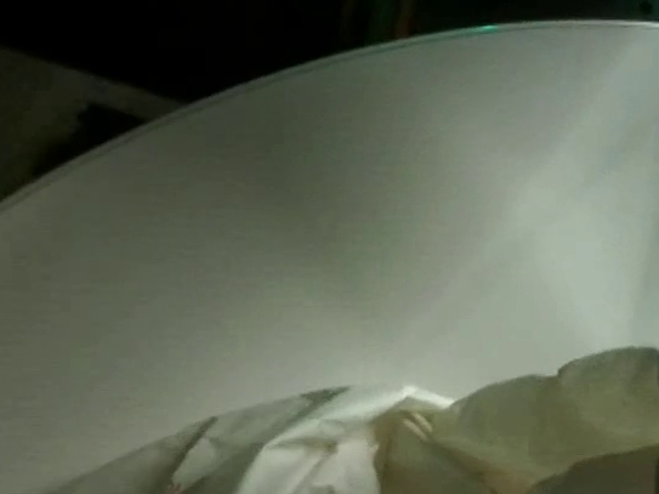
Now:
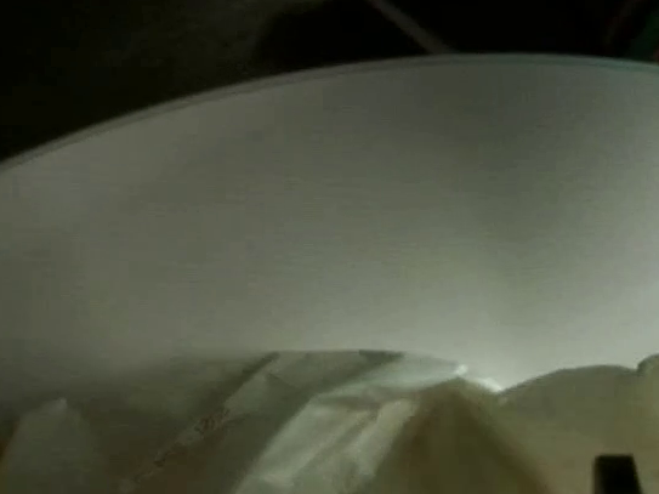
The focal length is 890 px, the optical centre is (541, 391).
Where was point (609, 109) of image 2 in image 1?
[375, 97]
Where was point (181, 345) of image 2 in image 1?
[53, 480]
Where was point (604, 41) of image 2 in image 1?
[348, 40]
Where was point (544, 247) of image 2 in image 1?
[368, 247]
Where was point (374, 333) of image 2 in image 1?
[240, 392]
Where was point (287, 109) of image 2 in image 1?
[62, 212]
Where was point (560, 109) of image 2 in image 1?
[328, 114]
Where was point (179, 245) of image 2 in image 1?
[9, 385]
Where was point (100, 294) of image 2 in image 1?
out of view
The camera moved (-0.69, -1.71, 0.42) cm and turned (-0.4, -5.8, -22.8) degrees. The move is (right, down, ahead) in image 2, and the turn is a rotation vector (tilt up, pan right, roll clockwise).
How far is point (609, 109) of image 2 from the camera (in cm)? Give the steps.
Same point in image 1: (375, 97)
Lens distortion: small
With the camera's turn undone = (375, 97) rotated by (0.4, 5.8, 22.8) degrees = (591, 69)
Parallax in y = 69 - 109 = -40 px
Pixels from centre = 69 - 391 = -322 px
Depth = (focal length * move down - pixels from centre * move ahead) / parallax = (890 * (-1.71) - (-322) * 0.42) / (-40) = (-1521.9 - (-135.24)) / (-40) = -1386.66 / (-40) = 34.7 cm
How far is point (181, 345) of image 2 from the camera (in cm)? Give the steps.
Same point in image 1: (53, 480)
Lens distortion: small
With the camera's turn undone = (53, 480) rotated by (0.4, 5.8, 22.8) degrees = (167, 300)
Parallax in y = 300 - 345 = -45 px
Pixels from centre = 300 - 391 = -91 px
Depth = (focal length * move down - pixels from centre * move ahead) / parallax = (890 * (-1.71) - (-91) * 0.42) / (-45) = (-1521.9 - (-38.22)) / (-45) = -1483.68 / (-45) = 33.0 cm
